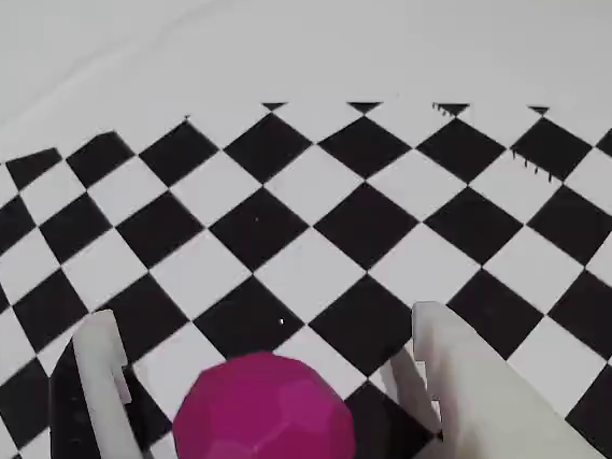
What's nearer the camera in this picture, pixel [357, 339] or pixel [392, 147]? Pixel [357, 339]
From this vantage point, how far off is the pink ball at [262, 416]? About 0.091 metres
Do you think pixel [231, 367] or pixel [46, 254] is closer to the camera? Pixel [231, 367]
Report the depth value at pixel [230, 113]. About 0.181 metres
